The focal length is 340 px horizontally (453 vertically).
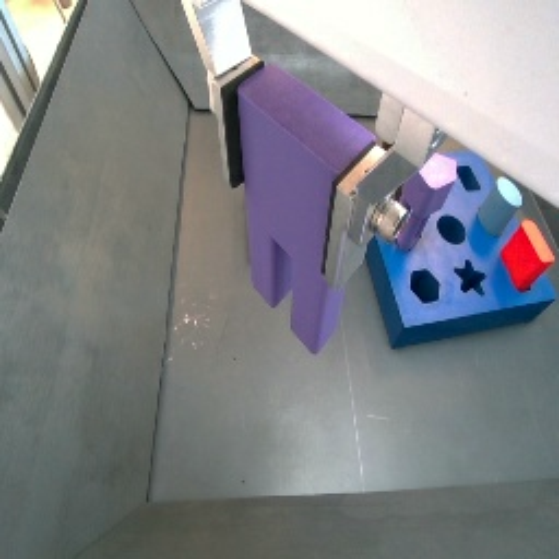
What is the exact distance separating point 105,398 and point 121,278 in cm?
11.7

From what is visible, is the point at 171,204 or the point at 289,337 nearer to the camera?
the point at 289,337

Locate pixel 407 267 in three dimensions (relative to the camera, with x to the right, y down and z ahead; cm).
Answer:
(18.8, -1.3, 47.6)

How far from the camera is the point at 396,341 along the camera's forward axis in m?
0.464

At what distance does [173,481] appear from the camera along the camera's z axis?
15.61 inches

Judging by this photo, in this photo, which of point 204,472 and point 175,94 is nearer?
point 204,472

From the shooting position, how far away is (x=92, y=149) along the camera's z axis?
0.461 meters

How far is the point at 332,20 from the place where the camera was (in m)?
0.077

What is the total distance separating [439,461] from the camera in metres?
0.419

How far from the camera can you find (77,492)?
0.332 meters

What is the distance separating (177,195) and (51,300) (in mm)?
251

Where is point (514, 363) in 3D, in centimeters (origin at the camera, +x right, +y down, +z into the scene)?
(34.1, 8.9, 47.8)

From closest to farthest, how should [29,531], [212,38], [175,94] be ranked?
[212,38], [29,531], [175,94]

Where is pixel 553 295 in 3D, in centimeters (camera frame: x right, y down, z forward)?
(38.8, 1.7, 46.8)

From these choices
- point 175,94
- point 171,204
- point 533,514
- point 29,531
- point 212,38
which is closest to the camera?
point 212,38

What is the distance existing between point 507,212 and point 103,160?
56.9 cm

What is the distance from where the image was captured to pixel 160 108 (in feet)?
1.953

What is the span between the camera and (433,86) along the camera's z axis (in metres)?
0.067

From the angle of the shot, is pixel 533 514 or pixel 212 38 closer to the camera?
pixel 212 38

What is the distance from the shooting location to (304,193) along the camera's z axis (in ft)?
0.411

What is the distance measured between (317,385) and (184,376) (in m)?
0.176

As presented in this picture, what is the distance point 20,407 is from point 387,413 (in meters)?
0.407
